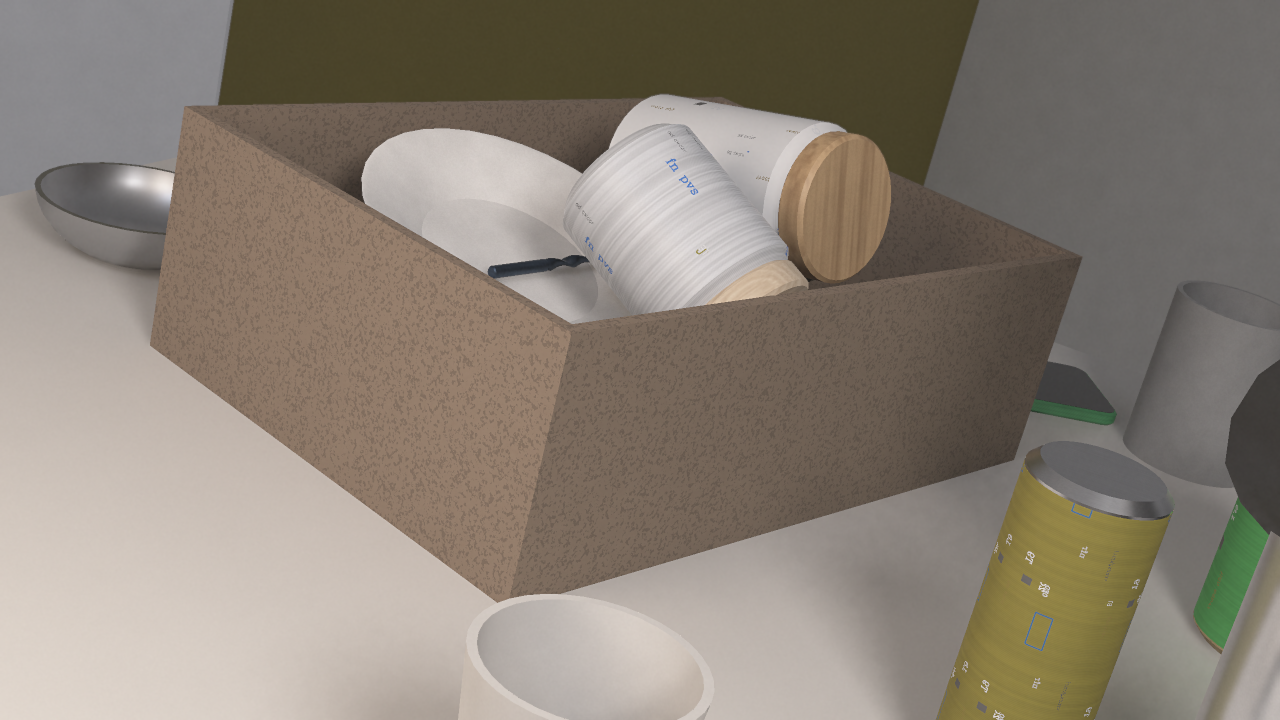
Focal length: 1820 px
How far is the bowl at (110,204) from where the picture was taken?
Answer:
1002 mm
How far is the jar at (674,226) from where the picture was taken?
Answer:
777 mm
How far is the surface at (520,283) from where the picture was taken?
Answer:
848 mm
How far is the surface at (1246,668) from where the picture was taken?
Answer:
592 mm
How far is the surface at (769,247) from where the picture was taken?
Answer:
782 mm
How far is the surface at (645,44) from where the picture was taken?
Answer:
3677 mm
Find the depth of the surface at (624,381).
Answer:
712 mm
